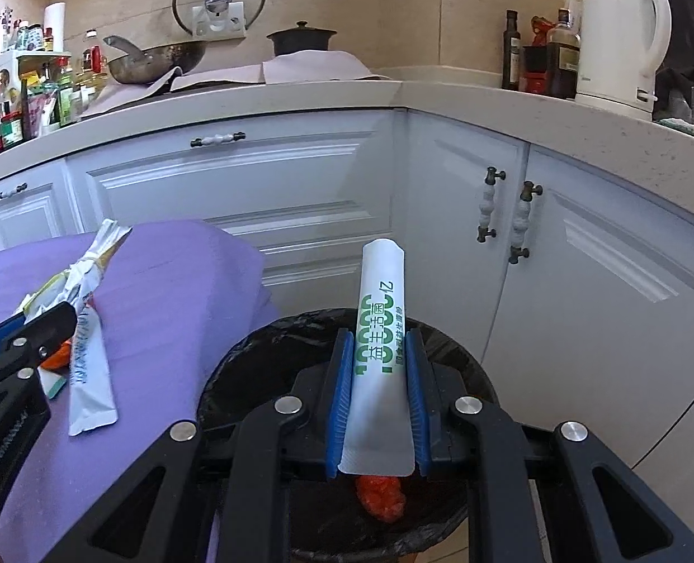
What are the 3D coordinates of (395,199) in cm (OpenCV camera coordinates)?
(11.7, -20.0, 82.0)

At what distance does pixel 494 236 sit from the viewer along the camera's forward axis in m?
0.491

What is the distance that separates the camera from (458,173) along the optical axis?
1.859 ft

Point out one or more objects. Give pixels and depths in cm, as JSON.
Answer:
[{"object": "black liner", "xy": [246, 368], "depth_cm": 35.2}, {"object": "orange scrap", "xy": [379, 497], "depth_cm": 29.5}]

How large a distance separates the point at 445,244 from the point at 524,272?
23.1cm

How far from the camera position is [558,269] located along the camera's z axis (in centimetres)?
37.7

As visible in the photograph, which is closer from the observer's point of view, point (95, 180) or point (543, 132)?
point (543, 132)

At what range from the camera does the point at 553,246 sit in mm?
380

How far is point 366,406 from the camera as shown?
0.334ft

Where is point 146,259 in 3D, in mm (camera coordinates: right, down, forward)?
(-235, -21, 355)

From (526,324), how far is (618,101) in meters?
0.388

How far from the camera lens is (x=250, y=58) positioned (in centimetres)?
99.5

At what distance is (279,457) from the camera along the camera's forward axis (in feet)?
0.217

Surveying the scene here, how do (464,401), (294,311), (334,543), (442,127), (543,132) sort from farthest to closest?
(294,311)
(442,127)
(543,132)
(334,543)
(464,401)

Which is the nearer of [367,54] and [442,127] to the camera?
[442,127]

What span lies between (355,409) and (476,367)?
0.781ft

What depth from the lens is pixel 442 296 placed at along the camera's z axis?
0.710 meters

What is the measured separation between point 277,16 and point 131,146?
747 mm
